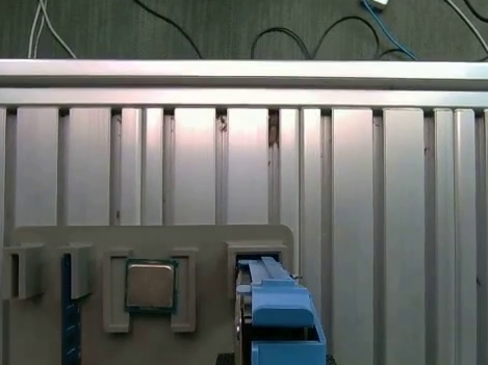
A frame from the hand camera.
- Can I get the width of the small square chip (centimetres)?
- 3.4 cm
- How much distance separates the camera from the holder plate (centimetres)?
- 30.1 cm
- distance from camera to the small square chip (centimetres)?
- 29.0 cm
